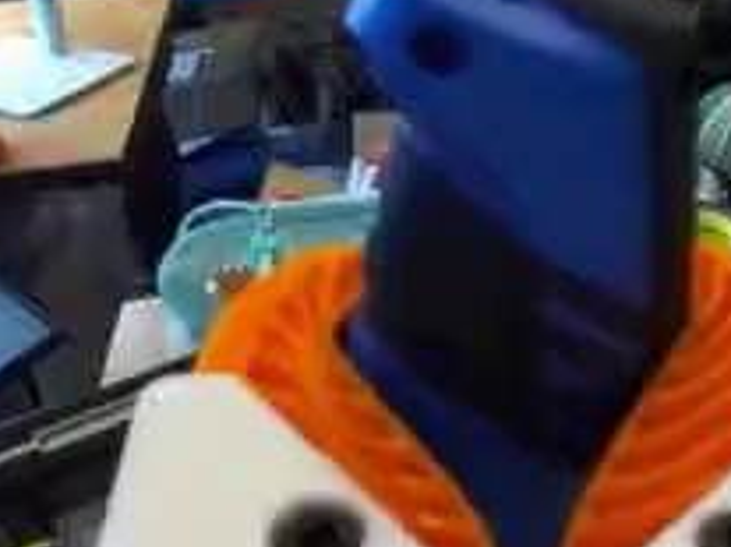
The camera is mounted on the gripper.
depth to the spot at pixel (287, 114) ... 298.8 cm
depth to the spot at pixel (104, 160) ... 152.8 cm
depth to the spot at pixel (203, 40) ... 296.4 cm
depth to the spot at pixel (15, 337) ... 96.1 cm
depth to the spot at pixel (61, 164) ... 152.7 cm
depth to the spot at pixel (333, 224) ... 89.0 cm
